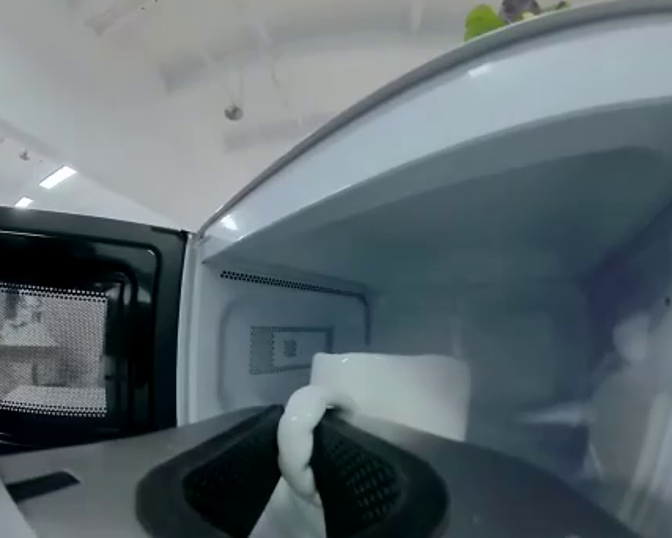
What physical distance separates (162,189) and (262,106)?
1636 millimetres

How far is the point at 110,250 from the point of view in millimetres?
142

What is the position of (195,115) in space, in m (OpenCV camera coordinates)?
(-1.743, -2.066, 2.519)

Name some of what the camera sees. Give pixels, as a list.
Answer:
- white cup (403, 390)
- open door (33, 331)

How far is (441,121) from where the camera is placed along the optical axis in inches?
2.40

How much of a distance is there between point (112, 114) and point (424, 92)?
3048mm

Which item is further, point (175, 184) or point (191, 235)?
point (175, 184)

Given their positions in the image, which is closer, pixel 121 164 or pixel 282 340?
pixel 282 340

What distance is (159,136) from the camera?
7.166ft

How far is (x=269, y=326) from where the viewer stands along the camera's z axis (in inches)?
9.87

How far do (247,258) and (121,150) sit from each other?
2.974 metres

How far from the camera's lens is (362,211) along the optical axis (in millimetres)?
97

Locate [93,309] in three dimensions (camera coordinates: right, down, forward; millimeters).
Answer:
(-200, 29, 135)

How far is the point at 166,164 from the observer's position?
94.65 inches

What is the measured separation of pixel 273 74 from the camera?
2238 millimetres

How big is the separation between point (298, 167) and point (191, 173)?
3536mm

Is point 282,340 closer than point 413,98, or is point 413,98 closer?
point 413,98

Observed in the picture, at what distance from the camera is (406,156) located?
6.8cm
